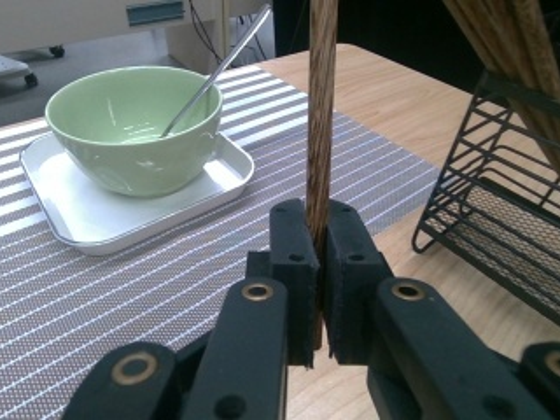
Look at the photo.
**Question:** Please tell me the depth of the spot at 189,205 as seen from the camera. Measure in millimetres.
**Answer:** 266 millimetres from the camera.

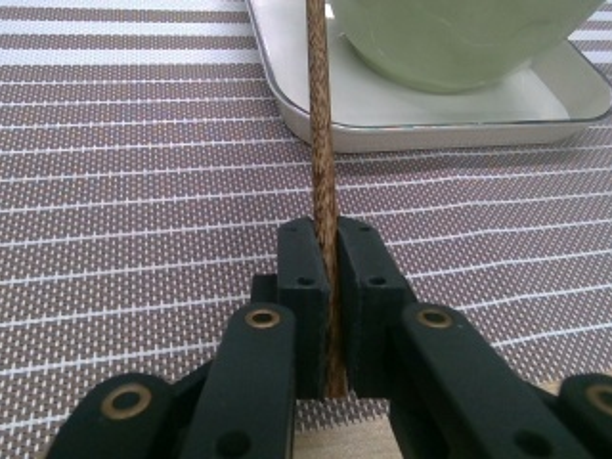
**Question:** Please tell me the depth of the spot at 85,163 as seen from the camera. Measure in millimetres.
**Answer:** 138 millimetres from the camera.

